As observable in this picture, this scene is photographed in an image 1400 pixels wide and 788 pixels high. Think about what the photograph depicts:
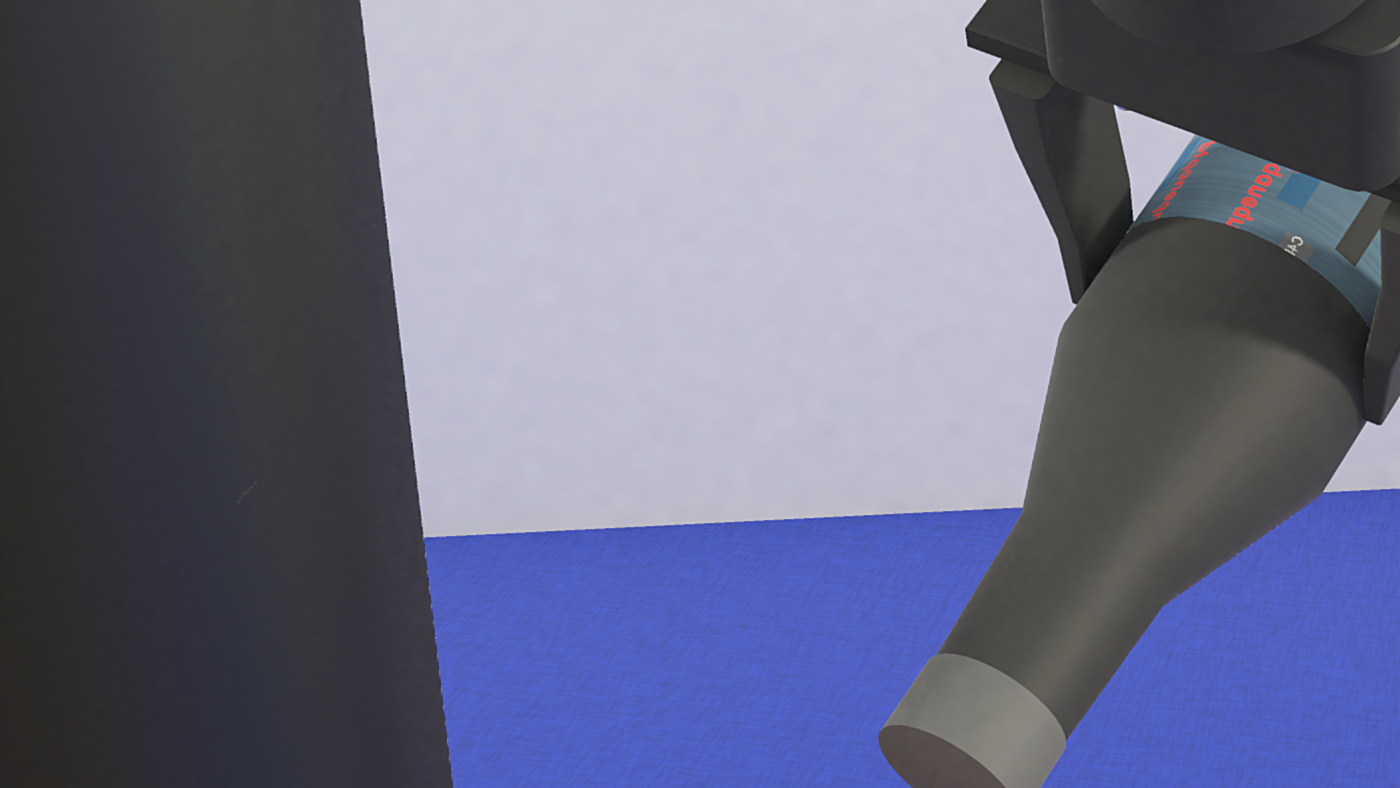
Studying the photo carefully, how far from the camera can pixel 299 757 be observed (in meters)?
0.192

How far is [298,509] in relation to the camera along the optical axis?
186 mm

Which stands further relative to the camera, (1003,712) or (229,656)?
(1003,712)

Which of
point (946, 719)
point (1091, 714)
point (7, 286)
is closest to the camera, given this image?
point (7, 286)

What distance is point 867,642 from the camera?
264.7 centimetres

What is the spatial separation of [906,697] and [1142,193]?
230.0cm

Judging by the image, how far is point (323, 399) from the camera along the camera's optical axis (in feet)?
0.608

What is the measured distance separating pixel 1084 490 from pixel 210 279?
15.60 inches

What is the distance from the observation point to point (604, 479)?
2.883 metres

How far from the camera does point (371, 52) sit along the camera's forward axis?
272.1 centimetres

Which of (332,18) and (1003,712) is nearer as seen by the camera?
(332,18)

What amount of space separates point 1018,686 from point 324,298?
37.1 centimetres

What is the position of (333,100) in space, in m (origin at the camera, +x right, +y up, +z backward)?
(-0.022, 0.018, -0.182)

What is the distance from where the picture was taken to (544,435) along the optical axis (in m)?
2.864

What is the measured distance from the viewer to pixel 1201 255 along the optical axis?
0.571 m

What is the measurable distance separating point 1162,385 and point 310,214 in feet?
1.295

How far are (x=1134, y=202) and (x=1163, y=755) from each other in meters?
0.603

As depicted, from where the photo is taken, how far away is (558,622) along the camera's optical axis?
2.707 m

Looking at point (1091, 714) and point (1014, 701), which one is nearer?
point (1014, 701)

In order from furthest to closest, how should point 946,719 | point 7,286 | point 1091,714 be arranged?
1. point 1091,714
2. point 946,719
3. point 7,286

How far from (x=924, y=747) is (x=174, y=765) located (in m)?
0.365

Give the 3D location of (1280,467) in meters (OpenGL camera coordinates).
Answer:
(0.109, -0.014, -0.564)

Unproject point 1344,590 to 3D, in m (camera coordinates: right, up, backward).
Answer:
(0.584, -0.178, -2.713)
